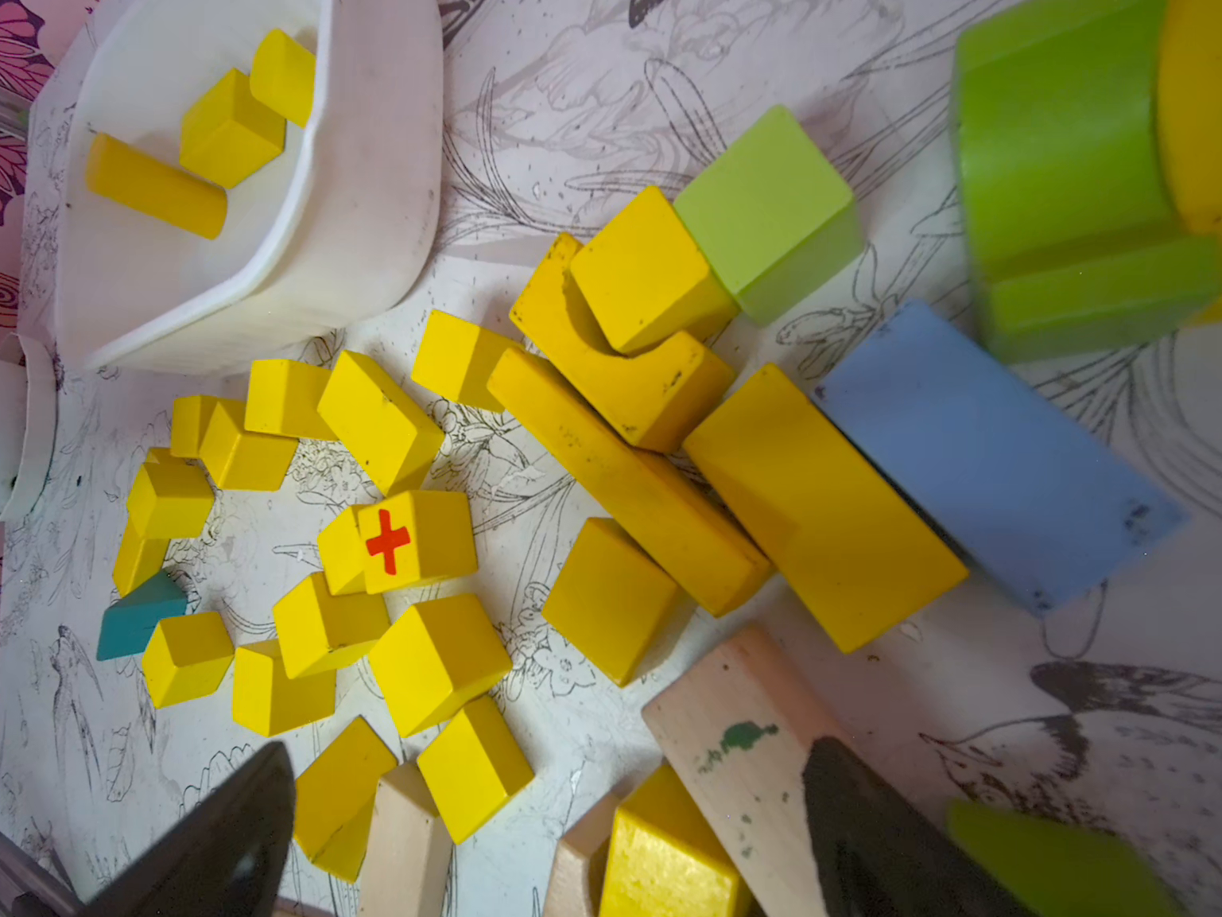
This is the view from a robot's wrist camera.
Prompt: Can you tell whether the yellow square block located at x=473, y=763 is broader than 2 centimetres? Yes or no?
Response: Yes.

